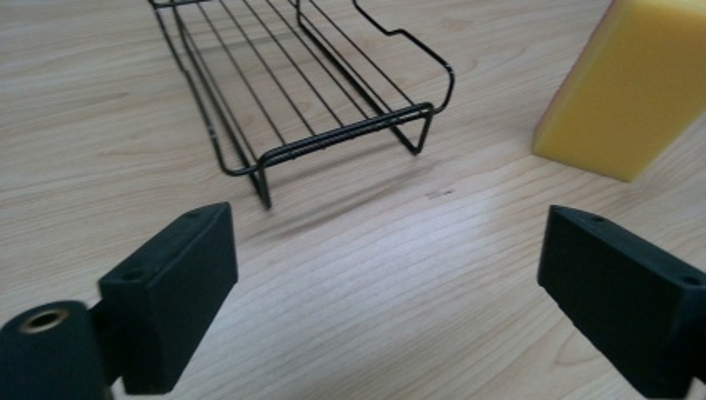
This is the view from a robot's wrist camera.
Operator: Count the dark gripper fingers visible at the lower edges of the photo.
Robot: Two
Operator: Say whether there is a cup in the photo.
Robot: No
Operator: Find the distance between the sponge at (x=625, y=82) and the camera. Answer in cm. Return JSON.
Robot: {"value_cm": 20.3}
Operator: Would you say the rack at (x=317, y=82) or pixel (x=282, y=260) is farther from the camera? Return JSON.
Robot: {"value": "rack at (x=317, y=82)"}
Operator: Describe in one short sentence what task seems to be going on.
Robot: The gripper may be about to pick up the yellow sponge and put it on the black wire rack.
